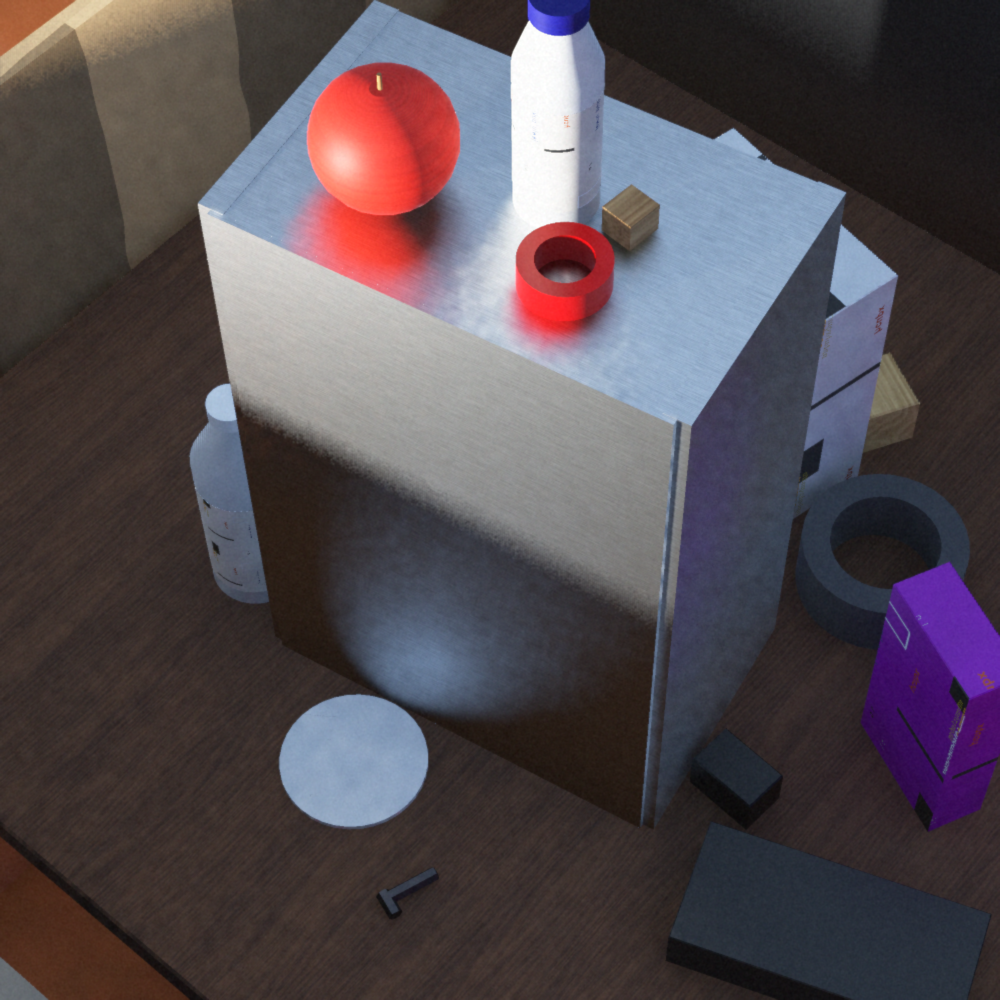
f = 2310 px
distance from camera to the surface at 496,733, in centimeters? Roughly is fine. 152 cm
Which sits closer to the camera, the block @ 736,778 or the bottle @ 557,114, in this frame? the bottle
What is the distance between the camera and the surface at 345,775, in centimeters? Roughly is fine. 154 cm
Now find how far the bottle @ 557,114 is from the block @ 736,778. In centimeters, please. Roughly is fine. 53 cm
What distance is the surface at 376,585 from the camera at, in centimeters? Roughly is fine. 145 cm
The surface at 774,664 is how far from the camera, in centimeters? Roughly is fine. 159 cm
